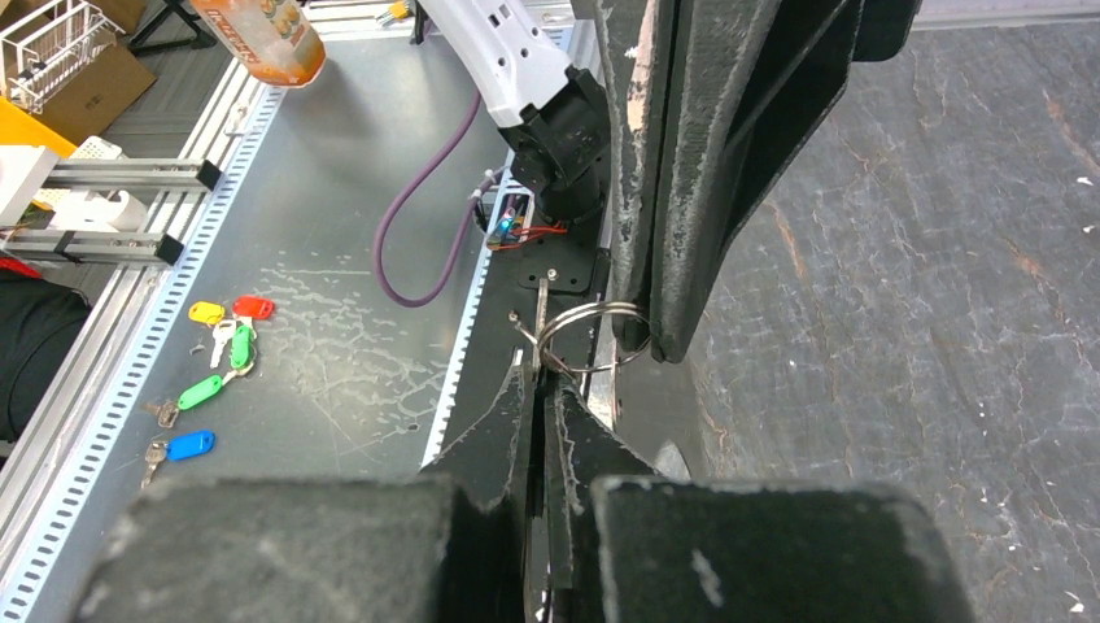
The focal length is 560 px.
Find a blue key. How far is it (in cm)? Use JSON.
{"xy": [192, 444], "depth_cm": 53.0}
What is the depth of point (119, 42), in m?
2.08
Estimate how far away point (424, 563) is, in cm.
3.0
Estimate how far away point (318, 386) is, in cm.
53.4
